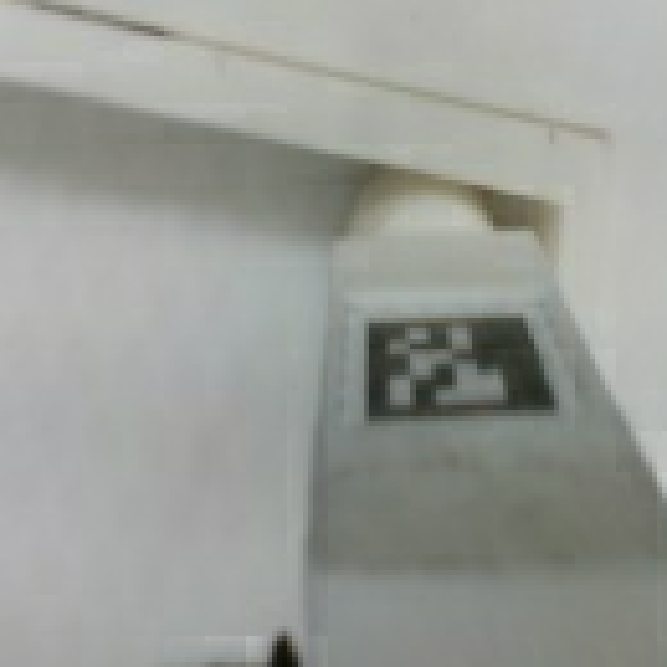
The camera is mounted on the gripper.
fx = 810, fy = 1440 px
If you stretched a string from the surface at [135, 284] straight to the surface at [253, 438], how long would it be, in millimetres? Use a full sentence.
The surface at [135, 284] and the surface at [253, 438] are 28 mm apart.
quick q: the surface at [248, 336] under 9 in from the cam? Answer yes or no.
Yes.
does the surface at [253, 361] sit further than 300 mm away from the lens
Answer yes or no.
No.
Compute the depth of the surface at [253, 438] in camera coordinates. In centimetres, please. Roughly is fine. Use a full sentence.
Relative to the camera, the surface at [253, 438] sits at a depth of 16 cm.
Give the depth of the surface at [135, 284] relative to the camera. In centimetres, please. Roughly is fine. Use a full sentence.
The z-distance from the camera to the surface at [135, 284] is 16 cm.
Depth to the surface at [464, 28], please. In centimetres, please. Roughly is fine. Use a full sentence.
The distance between the lens and the surface at [464, 28] is 13 cm.
